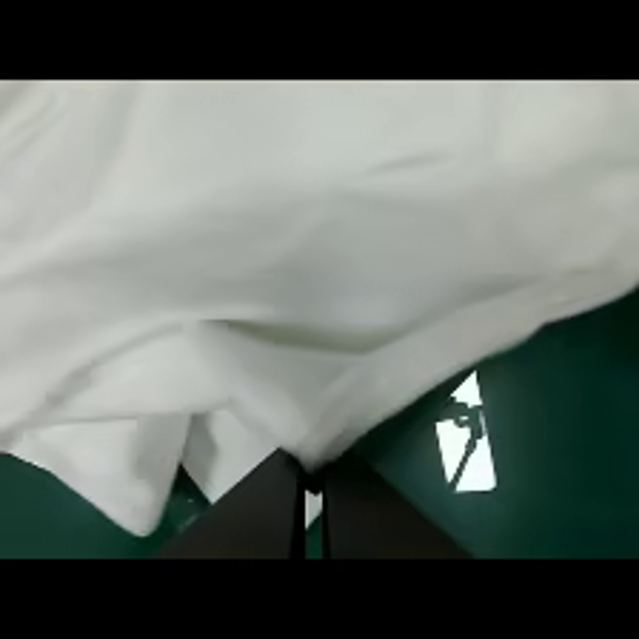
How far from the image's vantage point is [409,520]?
4.50 inches

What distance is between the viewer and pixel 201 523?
0.378ft

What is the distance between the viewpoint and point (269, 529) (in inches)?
4.46

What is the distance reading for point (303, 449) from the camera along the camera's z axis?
153 millimetres

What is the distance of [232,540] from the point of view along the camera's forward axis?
0.354 ft

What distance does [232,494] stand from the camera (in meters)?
0.13

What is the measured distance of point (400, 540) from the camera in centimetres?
10.7

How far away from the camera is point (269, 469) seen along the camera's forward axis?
0.461 ft
